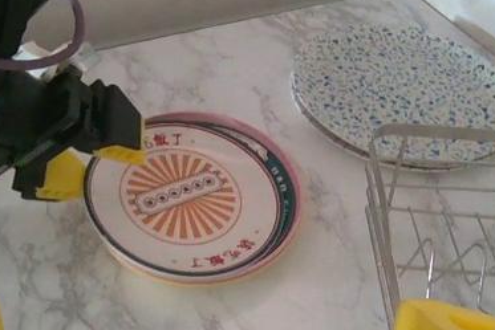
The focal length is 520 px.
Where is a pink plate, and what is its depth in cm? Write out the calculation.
Position in the image: (291, 199)
Edge pixels: (84, 204), (299, 191)
Size in pixels = sqrt((299 - 84)**2 + (204 - 191)**2) = 215 px
Real size ~ 19.4 cm
Depth = focal length * real size / size in pixels = 520 * 19.4 / 215 = 46.9 cm
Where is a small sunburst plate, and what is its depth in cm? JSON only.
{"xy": [185, 199], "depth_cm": 48.5}
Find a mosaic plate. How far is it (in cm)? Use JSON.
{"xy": [406, 90], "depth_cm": 60.9}
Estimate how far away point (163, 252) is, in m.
0.440
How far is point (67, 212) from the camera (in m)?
0.500
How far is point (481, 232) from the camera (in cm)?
48.4
